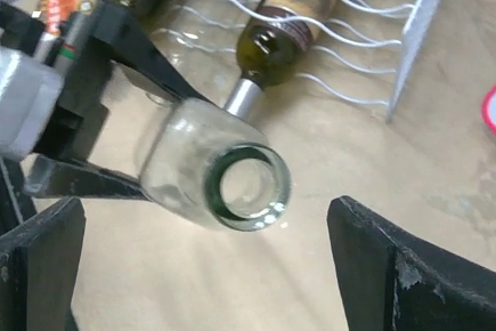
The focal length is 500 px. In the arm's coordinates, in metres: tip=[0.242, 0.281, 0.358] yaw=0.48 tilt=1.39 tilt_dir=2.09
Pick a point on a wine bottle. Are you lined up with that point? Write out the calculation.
Wine bottle: pixel (274, 43)
Going straight down, the gripper lands at: (217, 226)
Error right in the picture ≈ 0.017 m
Error up in the picture ≈ 0.283 m
Picture right, in the arm's axes = (cos(yaw), sin(yaw)) = (cos(0.48), sin(0.48)) = (0.887, 0.462)
Picture up, in the arm's axes = (-sin(yaw), cos(yaw)) = (-0.462, 0.887)
Move = error right × picture right + error up × picture up = 0.017 × (0.887, 0.462) + 0.283 × (-0.462, 0.887) = (-0.116, 0.259) m
Goal = tip + move = (0.242, 0.281) + (-0.116, 0.259) = (0.126, 0.540) m
Distance to move = √((-0.116)² + 0.259²) = 0.284 m
Lined up (within 0.02 m)? 0.284 ≥ 0.02, so no
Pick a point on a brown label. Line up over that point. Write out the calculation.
Brown label: pixel (310, 3)
Going straight down, the gripper lands at: (217, 226)
Error right in the picture ≈ 0.058 m
Error up in the picture ≈ 0.326 m
Picture right, in the arm's axes = (cos(yaw), sin(yaw)) = (cos(0.48), sin(0.48)) = (0.887, 0.462)
Picture up, in the arm's axes = (-sin(yaw), cos(yaw)) = (-0.462, 0.887)
Move = error right × picture right + error up × picture up = 0.058 × (0.887, 0.462) + 0.326 × (-0.462, 0.887) = (-0.099, 0.316) m
Goal = tip + move = (0.242, 0.281) + (-0.099, 0.316) = (0.143, 0.597) m
Distance to move = √((-0.099)² + 0.316²) = 0.331 m
Lined up already (within 0.02 m)? 0.331 ≥ 0.02, so no
